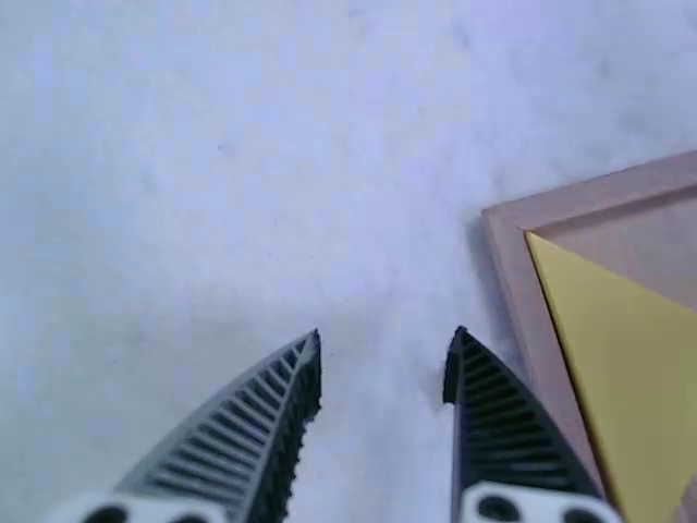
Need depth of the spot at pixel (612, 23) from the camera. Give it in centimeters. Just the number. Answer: 14
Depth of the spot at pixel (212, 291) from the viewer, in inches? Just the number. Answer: 6
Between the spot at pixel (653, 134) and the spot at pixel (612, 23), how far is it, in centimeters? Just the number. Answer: 3
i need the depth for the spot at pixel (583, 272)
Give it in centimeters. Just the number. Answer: 13
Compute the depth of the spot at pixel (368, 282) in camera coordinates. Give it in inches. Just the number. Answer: 6
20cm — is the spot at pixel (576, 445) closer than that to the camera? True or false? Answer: True
